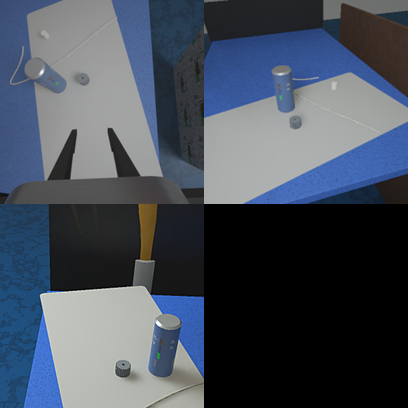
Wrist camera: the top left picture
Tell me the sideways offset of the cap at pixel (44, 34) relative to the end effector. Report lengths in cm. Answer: Roughly 14.8cm to the left.
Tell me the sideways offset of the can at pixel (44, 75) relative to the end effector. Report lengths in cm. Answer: Roughly 10.5cm to the left.
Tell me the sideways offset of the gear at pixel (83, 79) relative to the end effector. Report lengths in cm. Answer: Roughly 1.9cm to the left.
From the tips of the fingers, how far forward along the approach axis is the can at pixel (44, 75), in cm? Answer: Still 20.8cm.
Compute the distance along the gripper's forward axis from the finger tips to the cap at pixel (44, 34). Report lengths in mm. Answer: 404mm from the fingertips.
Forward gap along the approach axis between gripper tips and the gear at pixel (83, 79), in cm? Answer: The gear at pixel (83, 79): 28.5cm.
